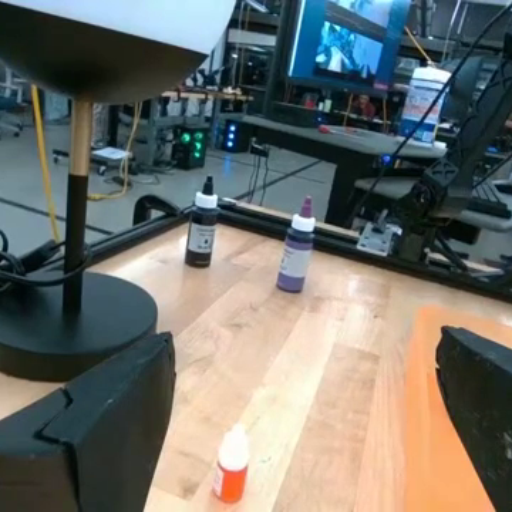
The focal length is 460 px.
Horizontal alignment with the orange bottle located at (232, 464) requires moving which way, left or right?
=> From what I can see, left.
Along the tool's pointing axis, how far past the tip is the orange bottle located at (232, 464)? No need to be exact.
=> Close to 12 cm.
